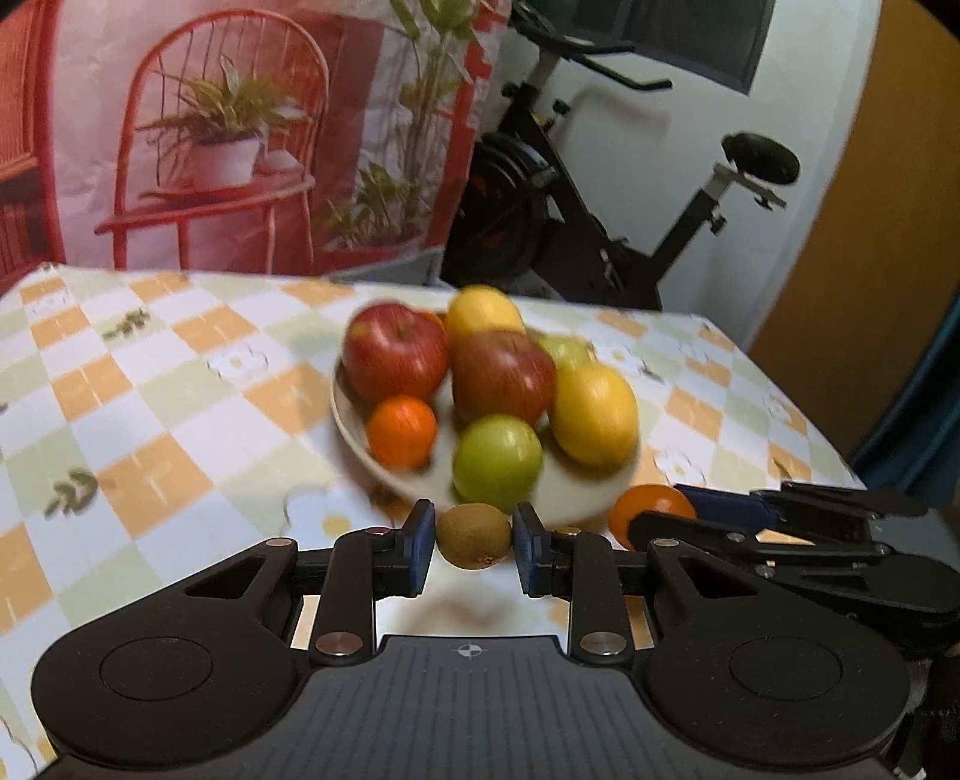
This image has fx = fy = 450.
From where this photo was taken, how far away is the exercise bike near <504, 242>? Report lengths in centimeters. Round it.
about 128 centimeters
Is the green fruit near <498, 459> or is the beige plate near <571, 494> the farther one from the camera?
the beige plate
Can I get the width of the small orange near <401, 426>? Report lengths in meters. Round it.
about 0.04 meters
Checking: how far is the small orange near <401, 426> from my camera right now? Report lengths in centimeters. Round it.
about 23 centimeters
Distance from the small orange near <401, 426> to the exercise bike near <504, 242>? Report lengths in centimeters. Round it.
about 118 centimeters
